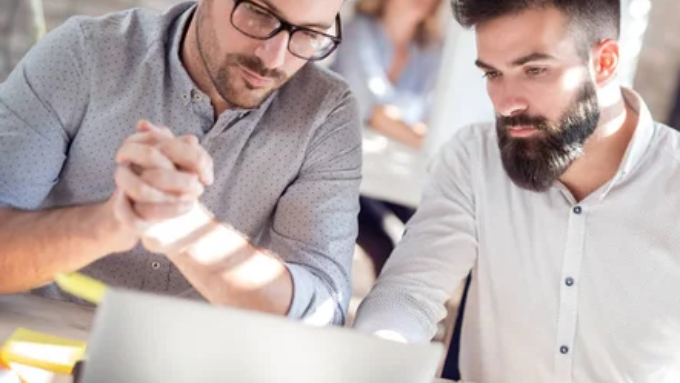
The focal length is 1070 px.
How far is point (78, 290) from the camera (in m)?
1.452
